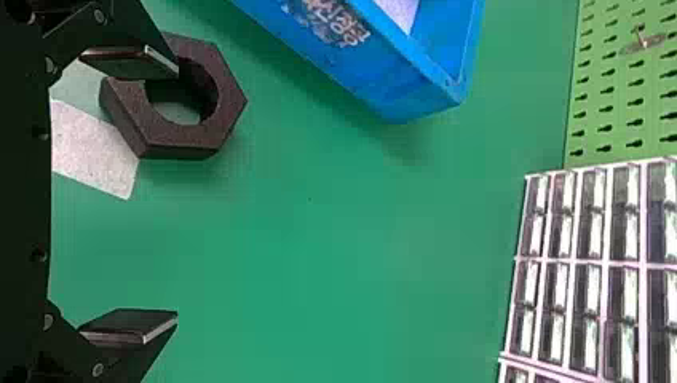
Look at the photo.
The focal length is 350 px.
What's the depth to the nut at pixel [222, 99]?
26.1 cm
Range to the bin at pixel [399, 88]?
37.4 cm
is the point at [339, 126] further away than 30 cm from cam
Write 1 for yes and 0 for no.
1
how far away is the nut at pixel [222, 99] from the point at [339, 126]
16.0 cm
